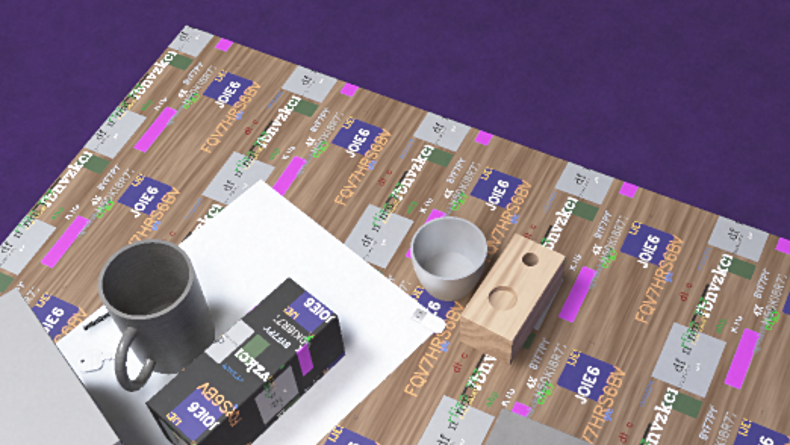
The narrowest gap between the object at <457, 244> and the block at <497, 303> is 0.008 m.
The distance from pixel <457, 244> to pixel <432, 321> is 0.083 m.
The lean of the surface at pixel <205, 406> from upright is 90°.
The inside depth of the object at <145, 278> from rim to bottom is 0.095 m.
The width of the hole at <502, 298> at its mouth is 0.026 m.
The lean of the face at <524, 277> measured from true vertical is 90°.
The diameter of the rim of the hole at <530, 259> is 0.015 m.
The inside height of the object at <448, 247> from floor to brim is 0.044 m.
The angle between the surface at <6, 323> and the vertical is 90°.
